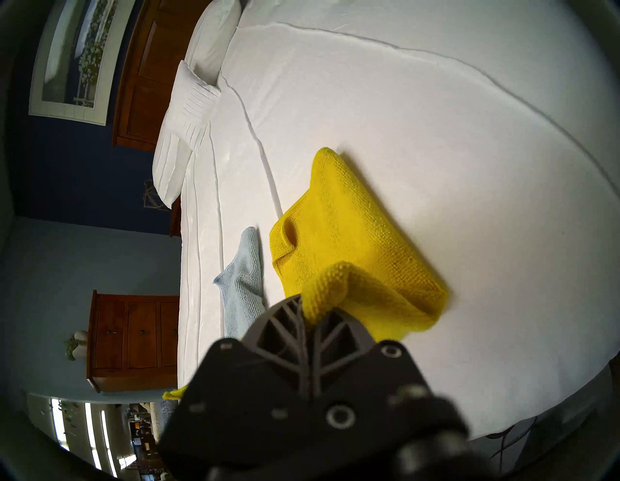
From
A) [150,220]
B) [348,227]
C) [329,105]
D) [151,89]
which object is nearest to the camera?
[348,227]

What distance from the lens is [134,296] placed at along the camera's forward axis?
1647 mm

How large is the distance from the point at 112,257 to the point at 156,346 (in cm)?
125.2

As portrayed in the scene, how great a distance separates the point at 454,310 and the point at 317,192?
0.148 meters

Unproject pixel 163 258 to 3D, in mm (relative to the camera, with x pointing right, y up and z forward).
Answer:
(-1559, -246, 2442)

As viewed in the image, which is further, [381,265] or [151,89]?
[151,89]

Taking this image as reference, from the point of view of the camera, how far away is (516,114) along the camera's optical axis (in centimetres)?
10.5

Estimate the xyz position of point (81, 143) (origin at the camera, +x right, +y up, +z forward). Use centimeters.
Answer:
(-188.0, 77.1, 159.3)

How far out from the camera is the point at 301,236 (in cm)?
23.9

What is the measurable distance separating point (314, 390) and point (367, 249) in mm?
113

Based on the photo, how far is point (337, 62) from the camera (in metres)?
0.261

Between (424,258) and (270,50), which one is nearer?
(424,258)

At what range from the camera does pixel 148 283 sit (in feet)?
7.114

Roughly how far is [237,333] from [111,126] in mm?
2204

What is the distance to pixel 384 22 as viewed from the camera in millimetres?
202

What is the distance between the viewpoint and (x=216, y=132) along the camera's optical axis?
825 millimetres

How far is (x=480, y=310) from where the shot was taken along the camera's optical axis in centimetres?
11.2

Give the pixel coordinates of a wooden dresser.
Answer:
[134,336]
